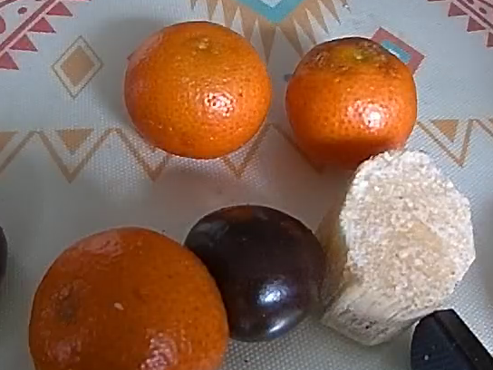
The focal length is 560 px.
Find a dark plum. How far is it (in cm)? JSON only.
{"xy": [262, 258], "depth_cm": 10.0}
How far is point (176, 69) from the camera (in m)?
0.12
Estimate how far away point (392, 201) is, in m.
0.10
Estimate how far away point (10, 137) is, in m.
0.14
